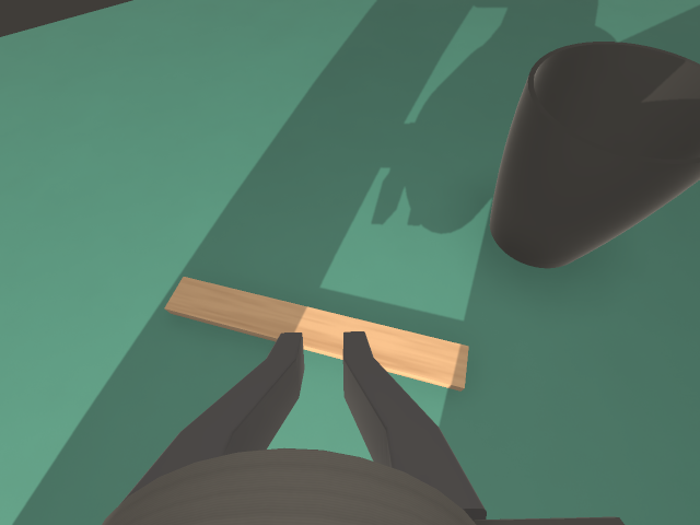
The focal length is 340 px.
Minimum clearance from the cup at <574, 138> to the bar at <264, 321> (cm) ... 7.1
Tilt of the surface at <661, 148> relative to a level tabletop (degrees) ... 84
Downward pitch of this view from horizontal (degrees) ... 59
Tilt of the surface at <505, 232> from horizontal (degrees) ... 79
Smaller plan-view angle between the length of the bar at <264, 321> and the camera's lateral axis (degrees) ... 15
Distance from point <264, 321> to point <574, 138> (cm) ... 17.6
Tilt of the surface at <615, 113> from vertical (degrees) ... 6
